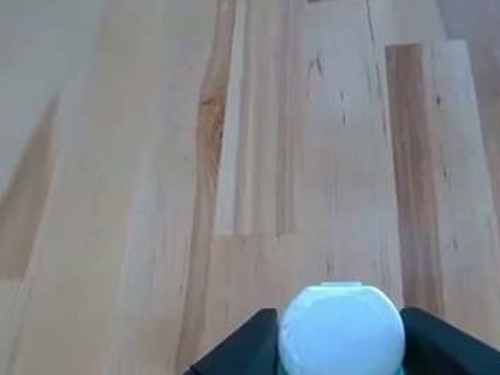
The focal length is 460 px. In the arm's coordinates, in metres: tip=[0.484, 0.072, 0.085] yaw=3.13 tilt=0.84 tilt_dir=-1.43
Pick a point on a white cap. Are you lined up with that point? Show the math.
White cap: at (343, 325)
Going straight down, the gripper lands at: (346, 323)
Gap right in the picture ≈ 0.000 m
Gap up in the picture ≈ -0.005 m
Picture right, in the arm's axes = (cos(yaw), sin(yaw)) = (cos(3.13), sin(3.13)) = (-1.000, 0.012)
Picture up, in the arm's axes = (-sin(yaw), cos(yaw)) = (-0.012, -1.000)
Move = gap right × picture right + gap up × picture up = 0.000 × (-1.000, 0.012) + (-0.005) × (-0.012, -1.000) = (0.000, 0.005) m
New position = tip + move = (0.484, 0.072) + (0.000, 0.005) = (0.484, 0.077) m
Length of the move = √(0.000² + 0.005²) = 0.005 m
Lined up (within 0.02 m)? 0.005 < 0.02, so yes
